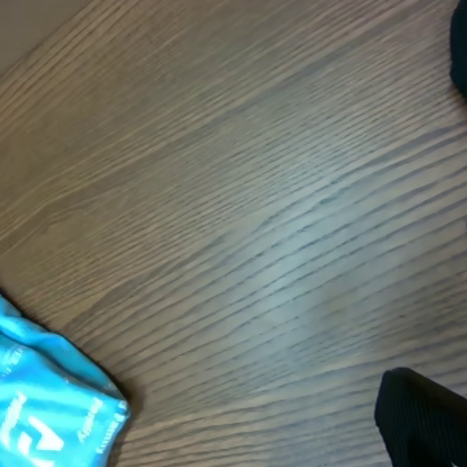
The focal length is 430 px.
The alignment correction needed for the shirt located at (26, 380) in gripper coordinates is 13.7 cm to the left and 20.3 cm down.
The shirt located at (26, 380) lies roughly 32.6 cm from the fingertips.
